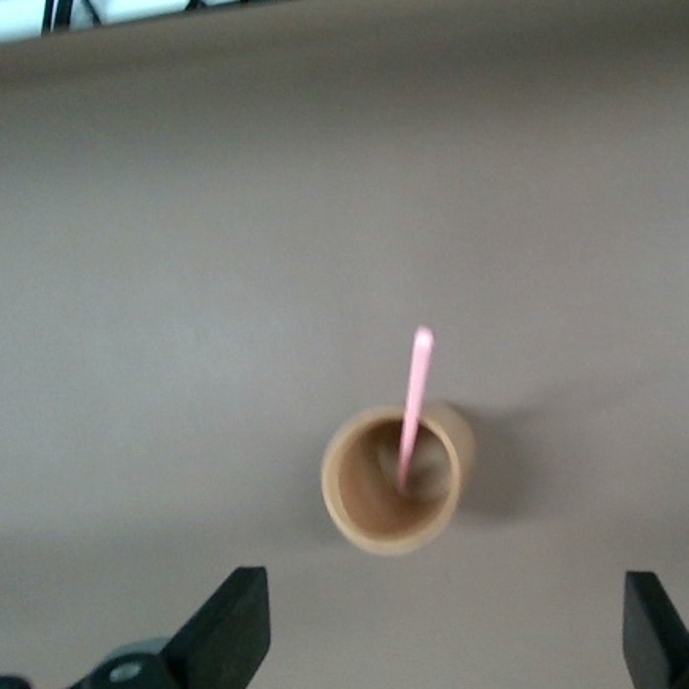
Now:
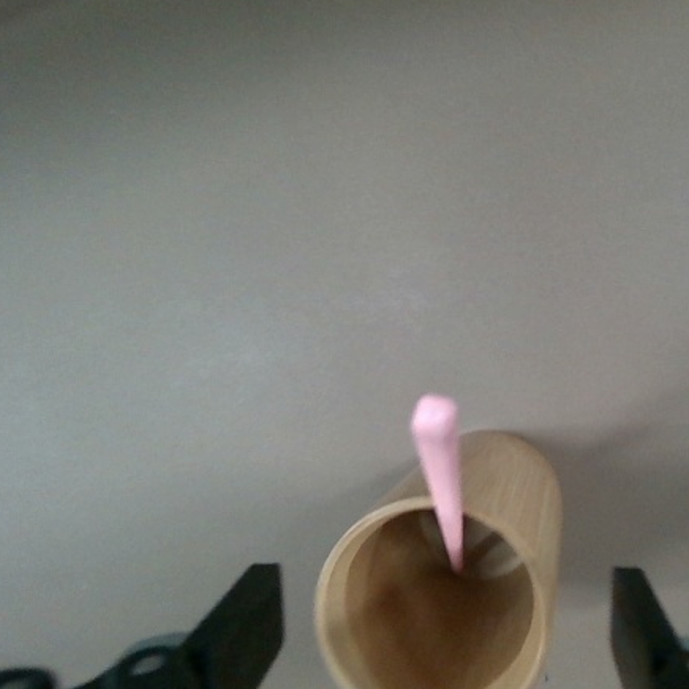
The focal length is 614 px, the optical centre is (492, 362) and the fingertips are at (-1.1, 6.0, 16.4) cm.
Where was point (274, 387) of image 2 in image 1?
[287, 352]
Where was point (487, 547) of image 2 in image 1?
[421, 476]
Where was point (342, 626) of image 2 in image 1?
[335, 482]
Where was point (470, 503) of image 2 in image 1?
[424, 414]
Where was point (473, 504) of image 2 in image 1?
[426, 415]
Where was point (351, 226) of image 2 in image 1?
[359, 249]
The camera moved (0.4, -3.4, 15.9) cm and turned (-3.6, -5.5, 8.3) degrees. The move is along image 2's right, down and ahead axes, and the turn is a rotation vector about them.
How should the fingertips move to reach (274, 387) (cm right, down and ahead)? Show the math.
Same point in image 1: (287, 352)
Lens distortion: small
Corrected for the turn = (287, 352) rotated by (3.6, 5.5, -8.3) degrees = (348, 339)
Shift in x = 348 - 274 = 74 px
Pixels from centre = 348 - 492 = -144 px
Depth = (focal length * move right - pixels from centre * move ahead) / shift = (614 * 0.4 - (-144) * 15.9) / 74 = (245.6 - (-2289.6)) / 74 = 2535.2 / 74 = 34.3 cm
Right of the camera = (x - centre x) * depth / focal length = (274 - 492) * 34.3 / 614 = -12.2 cm
Down from the camera = (y - centre y) * depth / focal length = (387 - 362) * 34.3 / 614 = 1.4 cm
Offset = (right, down, depth) - fingertips = (-12.2, 1.4, 34.3) - (-1.1, 6.0, 16.4) = (-11.1, -4.6, 17.9) cm
If I closed now, would that point be between the fingertips? no
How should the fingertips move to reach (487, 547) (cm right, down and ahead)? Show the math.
Same point in image 1: (421, 476)
Lens distortion: small
Corrected for the turn = (421, 476) rotated by (3.6, 5.5, -8.3) degrees = (495, 441)
Shift in y = 441 - 547 = -106 px
Pixels from centre = 441 - 362 = 79 px
Depth = (focal length * move down - pixels from centre * move ahead) / shift = (614 * (-3.4) - 79 * 15.9) / (-106) = (-2087.6 - 1256.1) / (-106) = -3343.7 / (-106) = 31.5 cm
Right of the camera = (x - centre x) * depth / focal length = (487 - 492) * 31.5 / 614 = -0.3 cm
Down from the camera = (y - centre y) * depth / focal length = (547 - 362) * 31.5 / 614 = 9.5 cm
Offset = (right, down, depth) - fingertips = (-0.3, 9.5, 31.5) - (-1.1, 6.0, 16.4) = (0.8, 3.5, 15.1) cm
If I closed now, would that point be between the fingertips? no
